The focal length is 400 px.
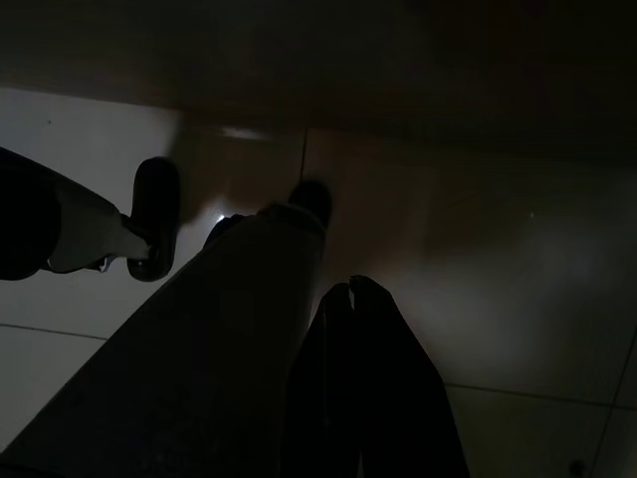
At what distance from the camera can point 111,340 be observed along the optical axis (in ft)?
0.41

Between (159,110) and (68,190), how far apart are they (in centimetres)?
26.2

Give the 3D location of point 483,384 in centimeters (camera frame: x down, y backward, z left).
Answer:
(24.6, -64.7, -27.1)

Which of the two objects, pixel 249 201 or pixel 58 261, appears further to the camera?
pixel 249 201

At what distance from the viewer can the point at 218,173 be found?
1.974 feet

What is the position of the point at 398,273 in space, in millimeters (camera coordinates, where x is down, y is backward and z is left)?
(60, -613, -125)

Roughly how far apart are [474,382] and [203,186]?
53.2 centimetres

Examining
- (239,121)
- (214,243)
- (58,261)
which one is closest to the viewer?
(214,243)

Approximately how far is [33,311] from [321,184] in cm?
51.8

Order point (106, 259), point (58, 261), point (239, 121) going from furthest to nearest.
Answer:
point (239, 121), point (106, 259), point (58, 261)

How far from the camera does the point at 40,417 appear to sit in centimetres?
9.7

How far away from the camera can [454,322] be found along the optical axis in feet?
2.05

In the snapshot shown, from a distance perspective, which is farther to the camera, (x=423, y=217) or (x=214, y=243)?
(x=423, y=217)

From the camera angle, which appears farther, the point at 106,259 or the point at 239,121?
the point at 239,121

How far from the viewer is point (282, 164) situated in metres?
0.59

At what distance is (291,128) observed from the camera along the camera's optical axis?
58.5 cm

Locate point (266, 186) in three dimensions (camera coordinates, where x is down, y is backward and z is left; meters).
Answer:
(-0.071, -0.601, 0.076)

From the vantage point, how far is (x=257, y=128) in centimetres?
58.8

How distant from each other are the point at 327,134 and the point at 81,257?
13.93 inches

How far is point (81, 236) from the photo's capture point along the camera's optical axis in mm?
390

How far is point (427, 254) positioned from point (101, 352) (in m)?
0.54

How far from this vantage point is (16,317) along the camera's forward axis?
66.0 cm

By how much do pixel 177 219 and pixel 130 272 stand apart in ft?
0.34
